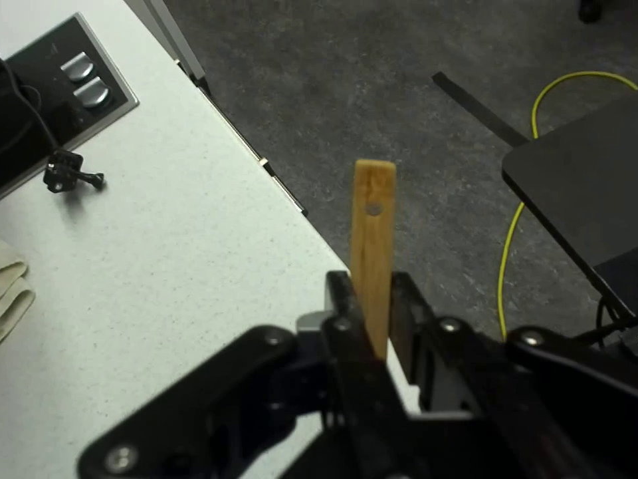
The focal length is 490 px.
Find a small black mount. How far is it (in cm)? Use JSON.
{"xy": [62, 173], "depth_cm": 53.9}
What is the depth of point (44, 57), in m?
0.759
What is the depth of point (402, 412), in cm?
8.8
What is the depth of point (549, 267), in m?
1.282
